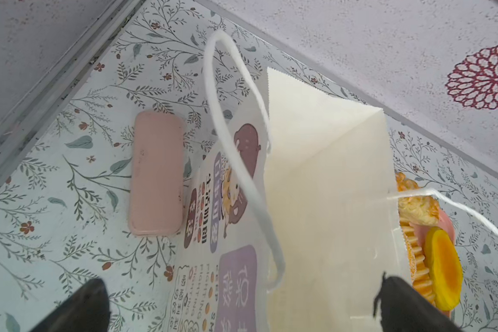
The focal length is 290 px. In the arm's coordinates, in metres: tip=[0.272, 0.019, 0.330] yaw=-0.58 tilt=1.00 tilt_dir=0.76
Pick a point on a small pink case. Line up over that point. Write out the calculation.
Small pink case: pixel (157, 173)
Going straight down, the gripper lands at: (155, 298)
Gap right in the image ≈ -0.020 m
Gap up in the image ≈ 0.140 m
Image right, in the arm's axes = (cos(yaw), sin(yaw)) = (cos(-0.58), sin(-0.58)) = (0.836, -0.548)
Image up, in the arm's axes = (-sin(yaw), cos(yaw)) = (0.548, 0.836)
Move = gap right × image right + gap up × image up = -0.020 × (0.836, -0.548) + 0.140 × (0.548, 0.836) = (0.060, 0.128) m
Goal = tip + move = (0.272, 0.019) + (0.060, 0.128) = (0.332, 0.147) m
Length of the move = √(0.060² + 0.128²) = 0.141 m
Lined up before moving (within 0.02 m)? 0.141 ≥ 0.02, so no
